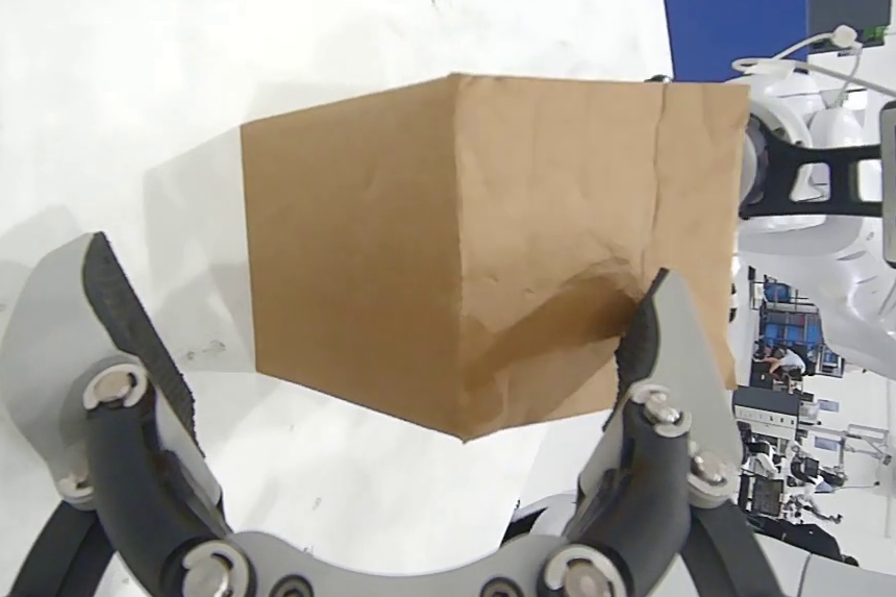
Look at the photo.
how wide would u say the cardboard sheet is
a) 15.2cm
b) 3.9cm
c) 2.0cm
d) 7.7cm
d

How long would the cardboard sheet be if I held it up to a ruler?
a) 14.3cm
b) 29.5cm
a

